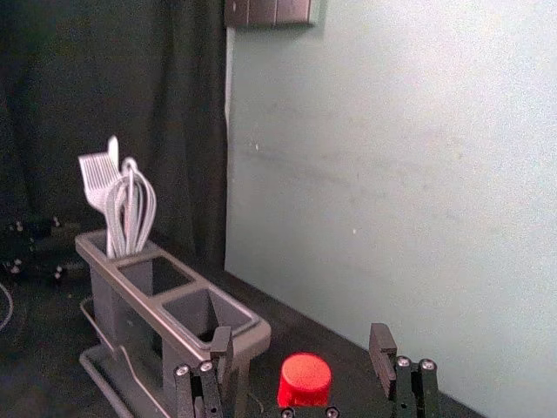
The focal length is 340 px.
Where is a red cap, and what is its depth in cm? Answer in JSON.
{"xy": [305, 387], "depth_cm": 18.9}
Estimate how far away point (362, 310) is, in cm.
81.8
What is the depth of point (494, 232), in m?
0.61
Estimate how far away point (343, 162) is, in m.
0.77
